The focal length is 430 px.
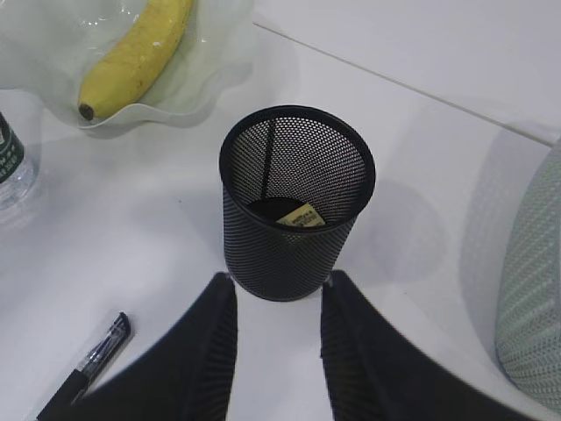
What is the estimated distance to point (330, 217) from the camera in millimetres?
306

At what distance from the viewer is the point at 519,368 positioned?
251 millimetres

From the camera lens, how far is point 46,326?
26.8cm

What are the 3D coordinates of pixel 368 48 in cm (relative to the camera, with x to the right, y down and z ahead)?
(9.0, -15.1, 45.0)

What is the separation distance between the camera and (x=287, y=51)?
436mm

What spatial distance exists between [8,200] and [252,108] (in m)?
0.202

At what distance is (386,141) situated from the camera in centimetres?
38.0

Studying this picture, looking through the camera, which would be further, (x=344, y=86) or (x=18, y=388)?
(x=344, y=86)

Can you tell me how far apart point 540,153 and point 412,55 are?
6.15 inches

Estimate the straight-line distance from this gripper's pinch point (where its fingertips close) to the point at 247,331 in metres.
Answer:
0.169

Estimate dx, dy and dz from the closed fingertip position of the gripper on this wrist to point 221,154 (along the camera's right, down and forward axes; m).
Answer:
(-0.031, -0.046, 0.103)

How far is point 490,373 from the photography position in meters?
0.277

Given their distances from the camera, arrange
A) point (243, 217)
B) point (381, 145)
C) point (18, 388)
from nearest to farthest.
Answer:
point (243, 217), point (18, 388), point (381, 145)

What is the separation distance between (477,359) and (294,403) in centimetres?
12.3

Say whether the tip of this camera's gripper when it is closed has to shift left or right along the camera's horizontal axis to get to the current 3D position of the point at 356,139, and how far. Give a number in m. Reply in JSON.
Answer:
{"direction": "right", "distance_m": 0.043}

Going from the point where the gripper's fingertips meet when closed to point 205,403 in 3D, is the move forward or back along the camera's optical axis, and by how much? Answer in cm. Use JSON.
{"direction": "back", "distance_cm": 4.7}

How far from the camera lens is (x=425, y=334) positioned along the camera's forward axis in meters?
0.287

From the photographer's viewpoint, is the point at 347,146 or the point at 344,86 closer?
the point at 347,146

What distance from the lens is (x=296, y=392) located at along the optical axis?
0.853ft

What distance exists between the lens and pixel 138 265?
294mm

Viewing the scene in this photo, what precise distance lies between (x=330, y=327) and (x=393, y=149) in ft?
0.962

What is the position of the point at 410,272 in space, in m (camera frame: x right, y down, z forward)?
(0.092, 0.057, 0.311)

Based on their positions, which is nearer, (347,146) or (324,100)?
(347,146)

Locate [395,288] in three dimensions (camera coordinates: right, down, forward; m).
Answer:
(0.080, 0.066, 0.303)

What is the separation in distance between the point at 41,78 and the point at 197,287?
0.223 meters

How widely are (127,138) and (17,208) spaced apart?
95 millimetres

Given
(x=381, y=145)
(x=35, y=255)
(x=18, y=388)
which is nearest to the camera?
(x=18, y=388)
